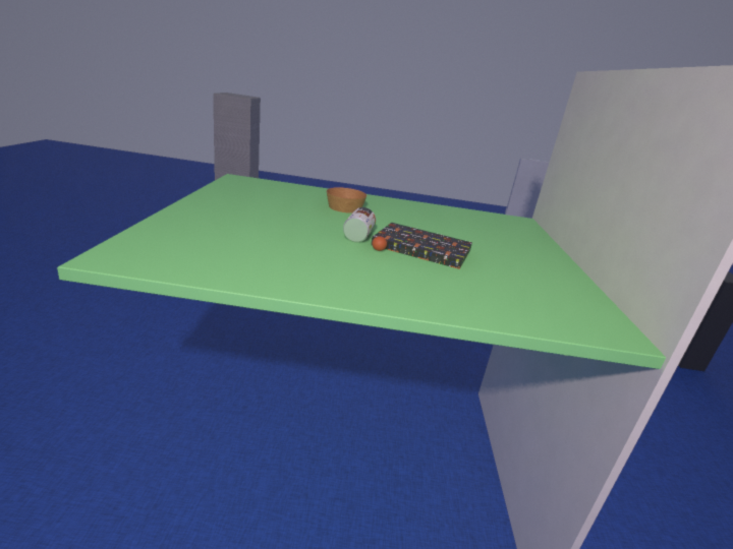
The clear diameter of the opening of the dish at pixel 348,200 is 14 centimetres.
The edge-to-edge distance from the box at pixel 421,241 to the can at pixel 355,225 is 1 centimetre.
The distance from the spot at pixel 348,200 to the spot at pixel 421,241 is 33 centimetres.
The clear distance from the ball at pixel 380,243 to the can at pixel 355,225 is 3 centimetres.
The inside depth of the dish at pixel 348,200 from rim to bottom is 5 centimetres.
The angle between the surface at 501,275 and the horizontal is 0 degrees.
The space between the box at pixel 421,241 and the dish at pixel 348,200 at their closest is 17 centimetres.
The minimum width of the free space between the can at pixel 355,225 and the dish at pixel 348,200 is 14 centimetres.
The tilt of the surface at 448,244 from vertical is 90 degrees.
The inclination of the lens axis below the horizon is 25 degrees.
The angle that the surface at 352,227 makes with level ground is 90 degrees.
